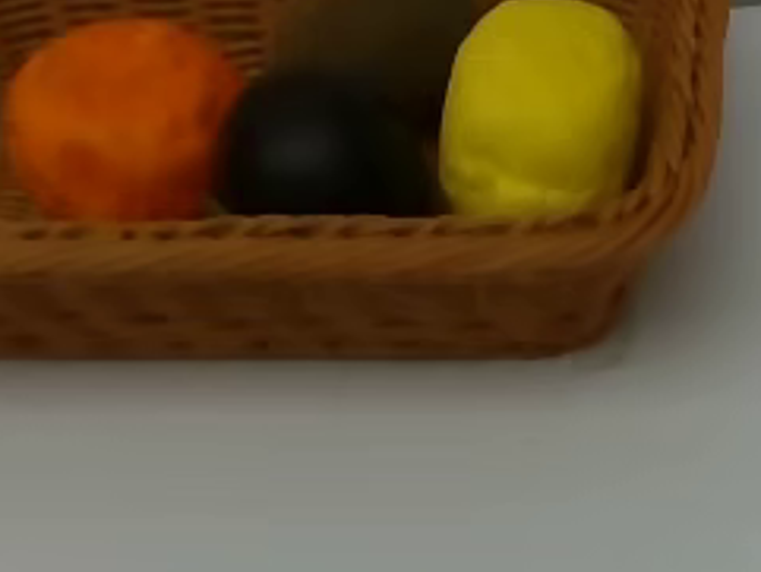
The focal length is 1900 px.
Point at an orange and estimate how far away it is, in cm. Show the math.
Pixel: (118, 105)
Edges: (7, 120), (222, 120)
Apparent size = 222 - 7 = 215 px
True size ~ 6.2 cm
Distance from the camera = focal length * true size / apparent size = 1900 * 6.2 / 215 = 54.8 cm
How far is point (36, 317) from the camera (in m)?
0.551
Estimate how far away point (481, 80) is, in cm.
53.6
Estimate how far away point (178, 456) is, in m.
0.546
